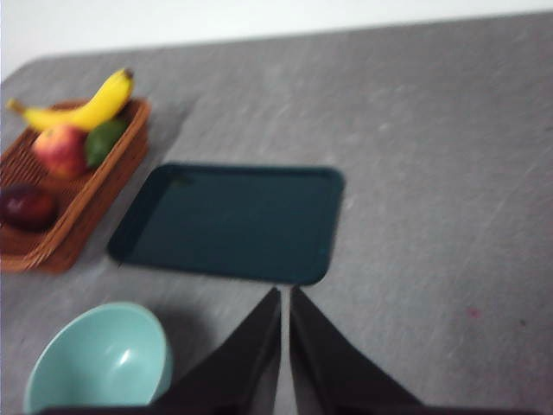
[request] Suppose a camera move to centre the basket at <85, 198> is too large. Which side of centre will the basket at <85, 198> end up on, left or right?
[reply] right
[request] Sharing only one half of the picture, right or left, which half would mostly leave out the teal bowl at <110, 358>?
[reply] right
